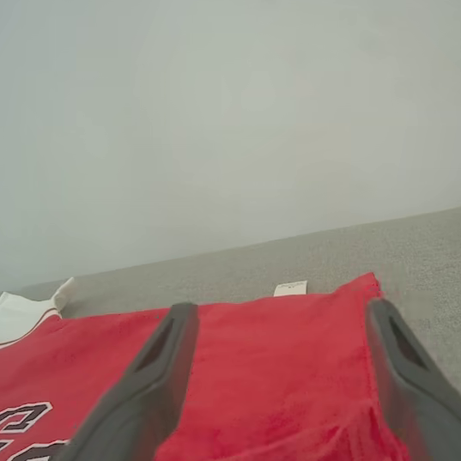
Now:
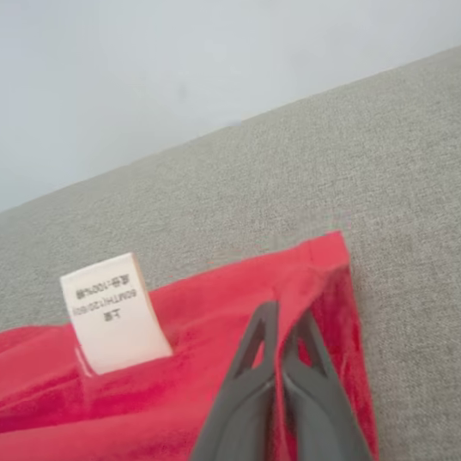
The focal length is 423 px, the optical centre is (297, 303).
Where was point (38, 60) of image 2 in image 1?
[130, 168]
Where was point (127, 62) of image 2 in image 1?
[200, 181]
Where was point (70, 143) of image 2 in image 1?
[136, 232]
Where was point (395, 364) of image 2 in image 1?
hidden
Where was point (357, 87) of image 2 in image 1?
[382, 227]
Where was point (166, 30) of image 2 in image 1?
[235, 165]
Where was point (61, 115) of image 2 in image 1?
[135, 210]
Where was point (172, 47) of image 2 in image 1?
[237, 177]
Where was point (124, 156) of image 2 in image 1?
[178, 249]
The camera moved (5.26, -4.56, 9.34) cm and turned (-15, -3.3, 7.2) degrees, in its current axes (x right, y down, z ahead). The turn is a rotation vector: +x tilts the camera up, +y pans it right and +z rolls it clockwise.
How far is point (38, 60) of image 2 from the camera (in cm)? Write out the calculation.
Match in image 1: (130, 168)
Lens distortion: too large to triangulate
Depth by eye: about 47.6 cm
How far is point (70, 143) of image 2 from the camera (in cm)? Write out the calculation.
Match in image 1: (136, 232)
Lens distortion: small
Without the rotation = (136, 232) rotated by (15, 3.3, -7.2) degrees = (137, 135)
Parallax in x = 137 - 70 = 67 px
Pixels from centre = 137 - 297 = -160 px
Depth = (focal length * move right - pixels from centre * move ahead) / parallax = (423 * 5.26 - (-160) * 9.34) / 67 = (2224.98 - (-1494.4)) / 67 = 3719.38 / 67 = 55.5 cm
